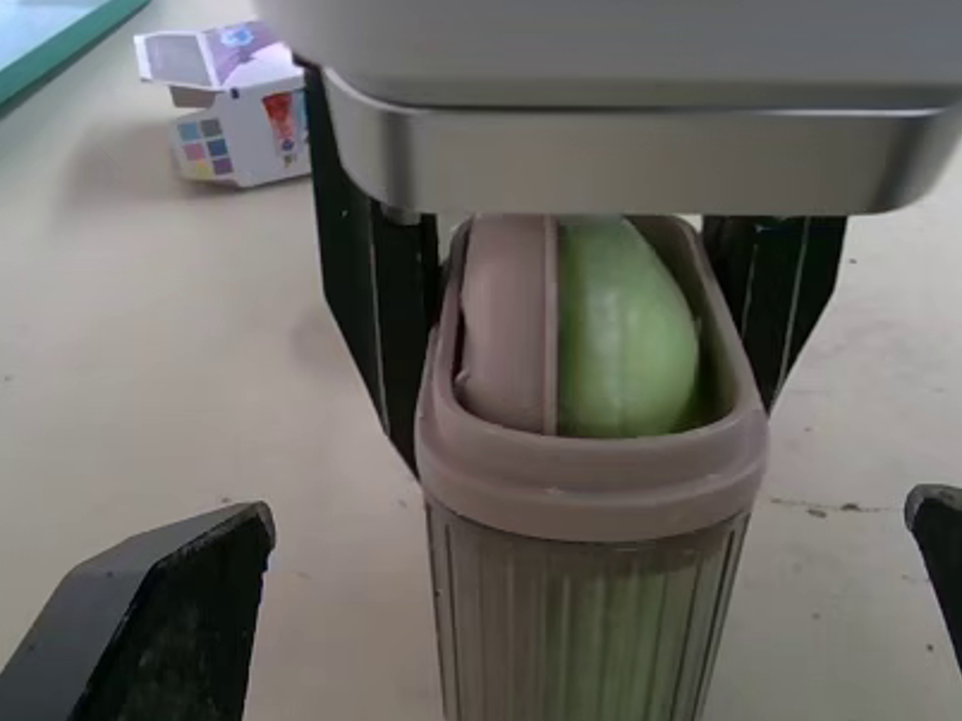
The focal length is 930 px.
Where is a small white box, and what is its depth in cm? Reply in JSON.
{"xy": [233, 75], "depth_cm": 29.2}
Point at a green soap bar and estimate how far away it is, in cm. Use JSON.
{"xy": [628, 365], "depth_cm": 10.1}
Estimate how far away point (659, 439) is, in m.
0.097
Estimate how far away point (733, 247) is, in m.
0.128
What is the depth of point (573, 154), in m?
0.070
